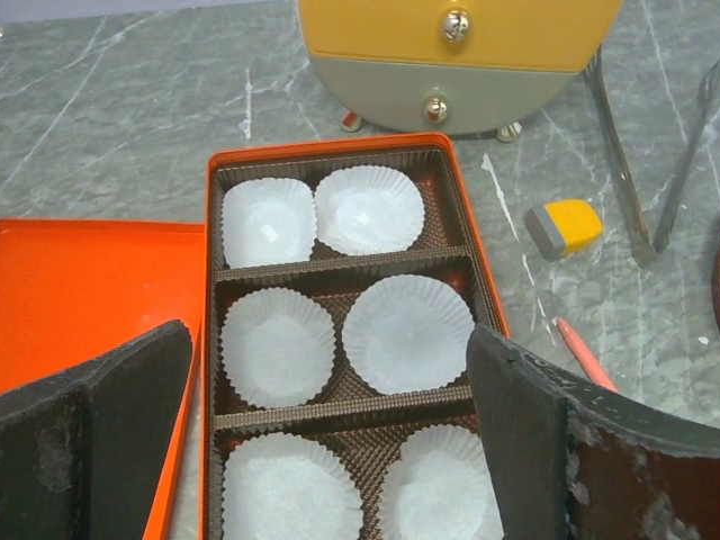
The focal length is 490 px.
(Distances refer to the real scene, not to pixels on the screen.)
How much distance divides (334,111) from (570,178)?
237 millimetres

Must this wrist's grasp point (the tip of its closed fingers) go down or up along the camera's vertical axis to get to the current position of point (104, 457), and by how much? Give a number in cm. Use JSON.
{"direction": "down", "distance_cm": 1.9}

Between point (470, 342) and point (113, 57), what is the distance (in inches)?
21.82

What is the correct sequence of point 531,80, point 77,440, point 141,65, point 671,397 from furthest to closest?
point 141,65
point 531,80
point 671,397
point 77,440

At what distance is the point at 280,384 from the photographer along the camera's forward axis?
1.109ft

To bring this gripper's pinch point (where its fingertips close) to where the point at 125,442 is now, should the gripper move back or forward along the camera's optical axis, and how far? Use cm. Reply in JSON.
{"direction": "back", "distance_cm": 4.4}

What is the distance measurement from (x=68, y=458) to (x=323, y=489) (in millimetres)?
244

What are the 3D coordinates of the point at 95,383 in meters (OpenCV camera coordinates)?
(-0.052, 0.022, 0.093)

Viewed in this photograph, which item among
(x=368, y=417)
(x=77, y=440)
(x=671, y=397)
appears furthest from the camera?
(x=671, y=397)

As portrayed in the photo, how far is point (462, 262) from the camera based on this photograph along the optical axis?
1.190 ft

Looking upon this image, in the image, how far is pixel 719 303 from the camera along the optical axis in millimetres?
386

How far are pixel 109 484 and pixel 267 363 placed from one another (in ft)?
0.819

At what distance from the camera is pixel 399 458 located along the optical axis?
0.302m

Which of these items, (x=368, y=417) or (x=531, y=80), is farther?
(x=531, y=80)

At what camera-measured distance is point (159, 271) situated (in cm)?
39.9

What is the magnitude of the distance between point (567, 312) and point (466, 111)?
0.624 ft

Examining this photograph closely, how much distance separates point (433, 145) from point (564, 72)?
11.5 centimetres

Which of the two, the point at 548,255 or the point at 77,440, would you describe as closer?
the point at 77,440

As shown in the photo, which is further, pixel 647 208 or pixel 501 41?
pixel 647 208

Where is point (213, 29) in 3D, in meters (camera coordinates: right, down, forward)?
(-0.169, -0.277, 0.553)

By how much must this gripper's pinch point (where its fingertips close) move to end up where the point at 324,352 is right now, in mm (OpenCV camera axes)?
(-15, 40, 193)

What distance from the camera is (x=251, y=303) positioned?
35.5 centimetres

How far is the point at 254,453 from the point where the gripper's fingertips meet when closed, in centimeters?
19.9

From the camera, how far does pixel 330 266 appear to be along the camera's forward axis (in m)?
0.354

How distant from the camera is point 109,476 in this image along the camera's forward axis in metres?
0.098

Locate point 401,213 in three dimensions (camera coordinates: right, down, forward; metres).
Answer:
(0.035, -0.049, 0.421)

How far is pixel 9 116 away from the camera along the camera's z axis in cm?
48.3
